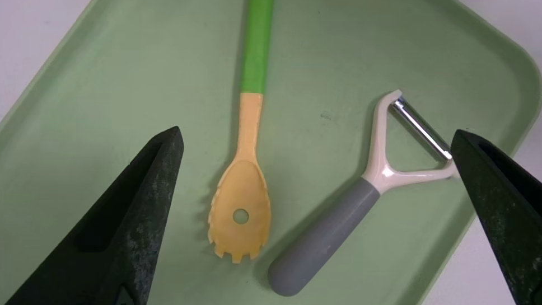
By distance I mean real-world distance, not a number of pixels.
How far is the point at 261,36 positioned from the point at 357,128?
8.4cm

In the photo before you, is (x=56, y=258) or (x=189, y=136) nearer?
(x=56, y=258)

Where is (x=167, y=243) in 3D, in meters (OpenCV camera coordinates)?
(-0.064, 0.056, 0.227)

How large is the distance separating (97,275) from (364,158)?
0.187 meters

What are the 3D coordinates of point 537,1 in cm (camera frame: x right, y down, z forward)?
(18.4, -10.5, 23.8)

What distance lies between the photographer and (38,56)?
232 millimetres

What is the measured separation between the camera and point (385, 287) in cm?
22.8

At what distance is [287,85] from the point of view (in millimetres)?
231

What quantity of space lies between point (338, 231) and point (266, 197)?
1.86 inches

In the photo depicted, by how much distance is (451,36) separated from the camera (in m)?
0.235

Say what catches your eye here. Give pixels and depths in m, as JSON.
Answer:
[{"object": "grey-handled peeler", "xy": [349, 202], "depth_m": 0.214}, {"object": "yellow-and-green pasta spoon", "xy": [250, 134], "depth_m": 0.217}]

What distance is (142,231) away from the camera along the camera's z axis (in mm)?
88

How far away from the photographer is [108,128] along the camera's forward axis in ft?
0.750

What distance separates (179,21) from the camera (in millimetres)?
232

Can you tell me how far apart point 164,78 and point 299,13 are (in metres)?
0.096

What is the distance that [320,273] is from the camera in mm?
228
